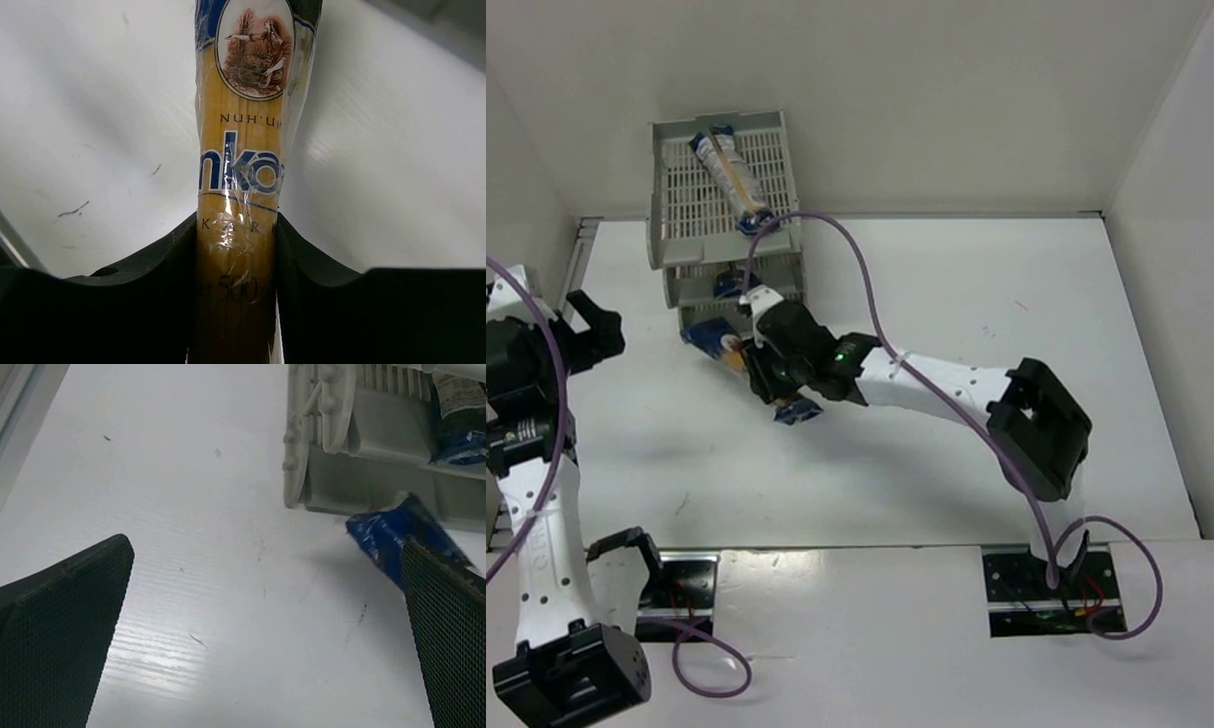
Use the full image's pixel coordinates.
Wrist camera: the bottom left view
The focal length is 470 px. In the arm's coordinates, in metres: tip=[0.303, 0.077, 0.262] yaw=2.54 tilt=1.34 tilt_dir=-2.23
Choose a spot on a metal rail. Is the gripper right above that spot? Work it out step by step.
Metal rail: at (32, 405)
Spot straight below the gripper: (190, 647)
Gap right in the image ≈ -0.165 m
Gap up in the image ≈ 0.208 m
Image right, in the arm's axes = (cos(yaw), sin(yaw)) = (cos(2.54), sin(2.54)) = (-0.824, 0.566)
Image up, in the arm's axes = (-sin(yaw), cos(yaw)) = (-0.566, -0.824)
Move = gap right · image right + gap up · image up = -0.165 · (-0.824, 0.566) + 0.208 · (-0.566, -0.824) = (0.018, -0.265) m
New position = tip + move = (0.303, 0.077) + (0.018, -0.265) = (0.321, -0.188) m
Length of the move = √(0.018² + (-0.265)²) = 0.266 m
Lined up (within 0.02 m)? 0.266 ≥ 0.02, so no
